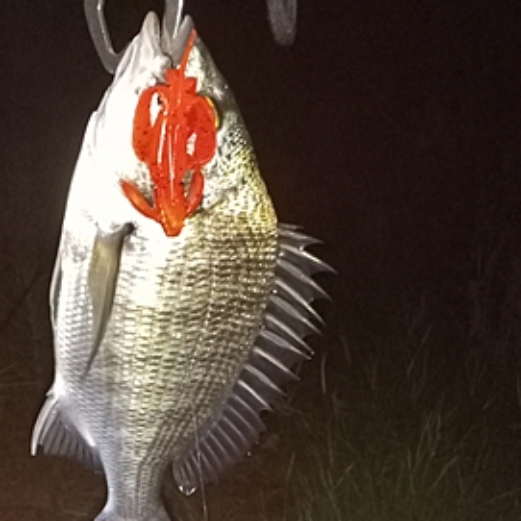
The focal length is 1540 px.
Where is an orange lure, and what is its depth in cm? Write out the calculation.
Position in the image: (172, 147)
Edges: (166, 233), (193, 31)
Span in pixels = √((193 − 166)² + (233 − 31)²) = 204 px
Actual span ≈ 8.5 cm
Depth = focal length × actual span ÷ span in pixels = 1540 × 8.5 ÷ 204 = 64.2 cm
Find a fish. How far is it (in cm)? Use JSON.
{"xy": [166, 304], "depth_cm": 68.5}
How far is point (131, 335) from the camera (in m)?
0.69
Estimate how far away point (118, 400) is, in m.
0.71
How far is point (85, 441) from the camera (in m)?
0.74
